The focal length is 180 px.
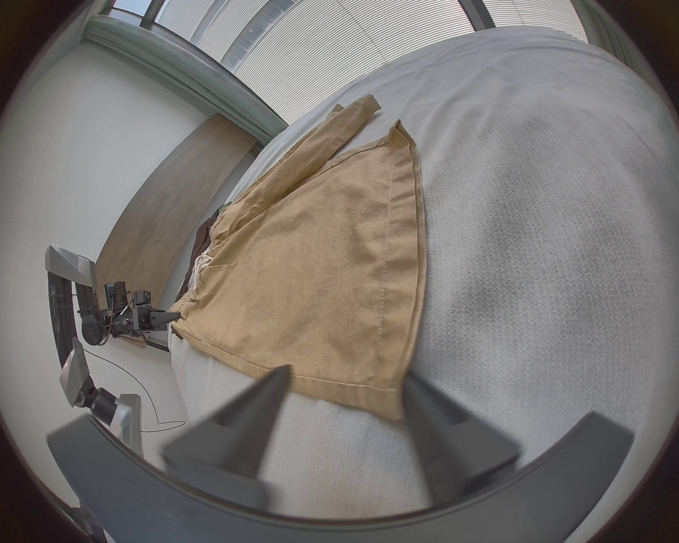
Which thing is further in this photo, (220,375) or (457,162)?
(220,375)

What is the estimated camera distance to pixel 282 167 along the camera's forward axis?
25.8cm

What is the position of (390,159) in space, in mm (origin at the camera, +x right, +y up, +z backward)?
(49, 106, -155)

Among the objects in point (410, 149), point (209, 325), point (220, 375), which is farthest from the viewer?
point (209, 325)

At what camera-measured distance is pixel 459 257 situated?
0.085 m

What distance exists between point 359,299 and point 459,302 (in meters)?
0.057

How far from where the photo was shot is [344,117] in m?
0.227

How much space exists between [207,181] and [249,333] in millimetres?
1164

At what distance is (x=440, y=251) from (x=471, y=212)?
0.030m

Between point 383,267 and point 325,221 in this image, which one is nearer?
point 383,267

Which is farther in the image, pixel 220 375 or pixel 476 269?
pixel 220 375

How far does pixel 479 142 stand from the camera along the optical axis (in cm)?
9.8

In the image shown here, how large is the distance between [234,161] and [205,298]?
45.76 inches

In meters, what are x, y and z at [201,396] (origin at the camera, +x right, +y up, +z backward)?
(-0.218, -0.198, -0.212)

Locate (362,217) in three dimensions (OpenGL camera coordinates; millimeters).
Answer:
(19, 43, -143)

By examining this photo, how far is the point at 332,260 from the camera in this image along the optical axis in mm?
144

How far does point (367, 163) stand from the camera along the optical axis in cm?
17.6

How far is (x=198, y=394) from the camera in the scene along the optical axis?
220mm

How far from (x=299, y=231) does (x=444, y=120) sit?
7.55 inches

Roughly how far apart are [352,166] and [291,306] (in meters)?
0.163

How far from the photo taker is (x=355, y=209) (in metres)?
0.153

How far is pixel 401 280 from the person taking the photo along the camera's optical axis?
0.102 meters

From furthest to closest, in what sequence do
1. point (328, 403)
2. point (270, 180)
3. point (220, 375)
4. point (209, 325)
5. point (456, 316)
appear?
point (270, 180)
point (209, 325)
point (220, 375)
point (328, 403)
point (456, 316)
